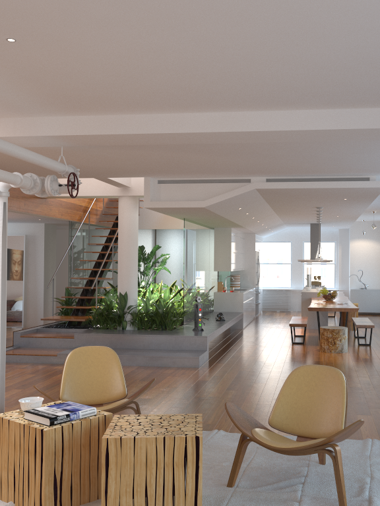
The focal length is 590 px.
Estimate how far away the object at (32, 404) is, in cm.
372.7
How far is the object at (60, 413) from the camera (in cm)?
361.4
